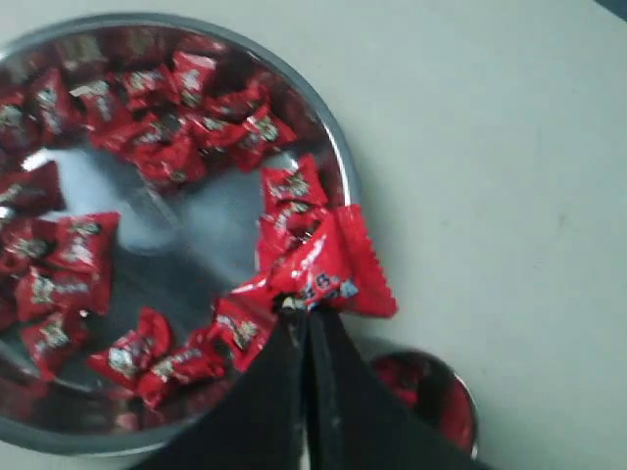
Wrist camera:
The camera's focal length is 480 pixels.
Less than 10 cm between the lens and the surface at 308,130? (Y/N)
Answer: N.
Guess how far the surface at 419,154 is from the lens. Report lengths in centimeters. Round it.
Answer: Roughly 31 cm.
For this photo, is the surface at 382,451 or the small steel cup closer to the camera?
Answer: The surface at 382,451.
What distance is the steel bowl at 338,147 from the camera at? Report lengths in centimeters. Round it.
Answer: Roughly 27 cm.
